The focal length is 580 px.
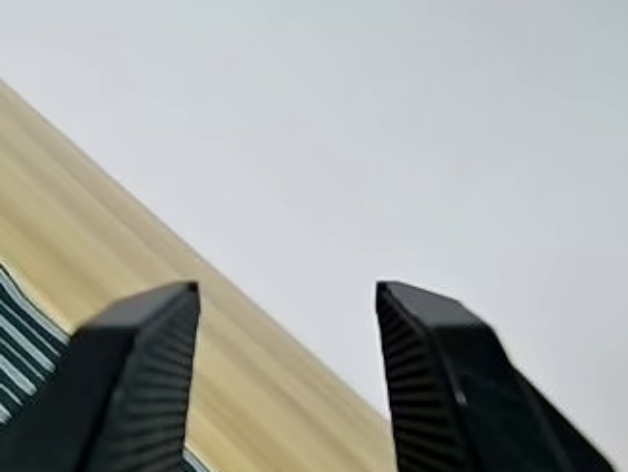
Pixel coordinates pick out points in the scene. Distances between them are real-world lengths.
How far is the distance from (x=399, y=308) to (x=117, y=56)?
2.239 feet

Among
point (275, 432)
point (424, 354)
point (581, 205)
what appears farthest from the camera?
point (581, 205)

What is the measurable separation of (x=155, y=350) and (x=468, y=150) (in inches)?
24.88

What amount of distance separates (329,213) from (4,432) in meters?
0.631

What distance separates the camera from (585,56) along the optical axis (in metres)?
0.650

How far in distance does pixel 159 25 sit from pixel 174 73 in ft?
0.191

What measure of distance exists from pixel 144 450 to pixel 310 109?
0.629m

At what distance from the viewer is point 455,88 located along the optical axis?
0.662m

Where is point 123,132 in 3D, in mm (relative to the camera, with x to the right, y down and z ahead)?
(-232, -126, 685)

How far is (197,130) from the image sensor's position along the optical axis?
68.4cm

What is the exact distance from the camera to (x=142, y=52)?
677 mm

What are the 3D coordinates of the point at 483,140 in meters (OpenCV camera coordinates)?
(0.181, -0.103, 0.664)

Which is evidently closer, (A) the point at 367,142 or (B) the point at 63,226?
(B) the point at 63,226

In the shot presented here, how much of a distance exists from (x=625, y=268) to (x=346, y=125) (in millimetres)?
330

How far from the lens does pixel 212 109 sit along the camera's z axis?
68.1cm

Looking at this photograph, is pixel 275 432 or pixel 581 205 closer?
pixel 275 432

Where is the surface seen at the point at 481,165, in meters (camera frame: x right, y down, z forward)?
(0.180, -0.076, 0.666)

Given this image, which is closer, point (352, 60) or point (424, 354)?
point (424, 354)

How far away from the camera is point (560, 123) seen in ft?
2.155

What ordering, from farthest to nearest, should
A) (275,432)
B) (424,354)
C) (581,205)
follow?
1. (581,205)
2. (275,432)
3. (424,354)

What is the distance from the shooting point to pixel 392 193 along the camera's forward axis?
0.676m

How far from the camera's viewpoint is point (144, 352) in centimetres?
6.8

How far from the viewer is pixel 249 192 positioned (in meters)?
0.686
